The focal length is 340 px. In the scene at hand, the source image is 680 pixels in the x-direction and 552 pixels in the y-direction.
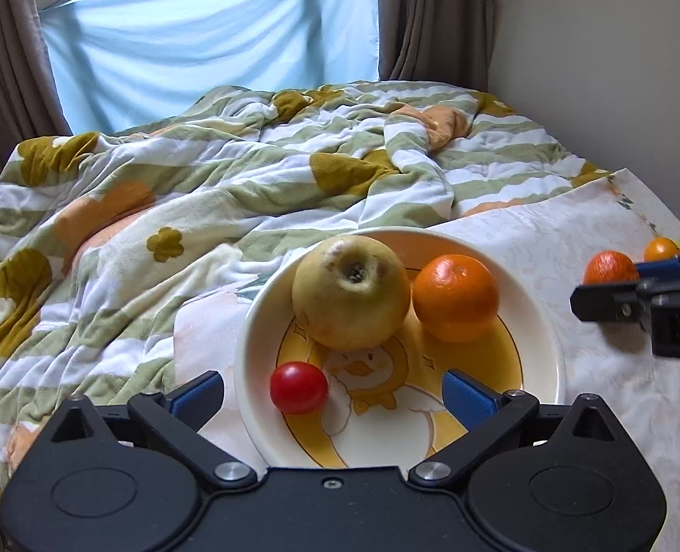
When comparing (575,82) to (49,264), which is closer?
(49,264)

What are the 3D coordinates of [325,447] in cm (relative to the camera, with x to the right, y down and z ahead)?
(-0.8, 9.5, 17.1)

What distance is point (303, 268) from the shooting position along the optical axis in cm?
19.0

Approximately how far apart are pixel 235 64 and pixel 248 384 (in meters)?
1.311

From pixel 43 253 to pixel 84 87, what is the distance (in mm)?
862

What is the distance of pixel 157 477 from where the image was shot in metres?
0.051

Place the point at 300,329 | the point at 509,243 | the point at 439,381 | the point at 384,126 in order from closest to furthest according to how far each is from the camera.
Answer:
the point at 439,381
the point at 300,329
the point at 509,243
the point at 384,126

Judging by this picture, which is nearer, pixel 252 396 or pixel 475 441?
pixel 475 441

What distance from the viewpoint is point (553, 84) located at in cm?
85.0

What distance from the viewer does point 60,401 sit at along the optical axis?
0.367 meters

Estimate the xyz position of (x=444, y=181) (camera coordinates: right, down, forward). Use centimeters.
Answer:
(20.3, -18.6, 62.3)

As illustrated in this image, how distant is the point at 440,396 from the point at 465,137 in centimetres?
81.5

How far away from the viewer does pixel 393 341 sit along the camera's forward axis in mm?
215

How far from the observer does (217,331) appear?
226 millimetres

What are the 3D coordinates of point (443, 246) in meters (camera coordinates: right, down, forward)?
(0.074, -0.022, 0.236)

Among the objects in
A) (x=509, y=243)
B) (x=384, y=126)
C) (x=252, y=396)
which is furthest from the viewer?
(x=384, y=126)

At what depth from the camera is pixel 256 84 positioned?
3.831 feet

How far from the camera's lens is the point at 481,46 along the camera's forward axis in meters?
1.054

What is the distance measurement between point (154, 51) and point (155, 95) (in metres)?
0.187

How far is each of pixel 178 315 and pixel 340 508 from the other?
0.230m

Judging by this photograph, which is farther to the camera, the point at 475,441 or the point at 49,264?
the point at 49,264

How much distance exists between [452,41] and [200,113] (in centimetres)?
101.6

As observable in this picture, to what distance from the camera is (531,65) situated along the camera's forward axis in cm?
90.0
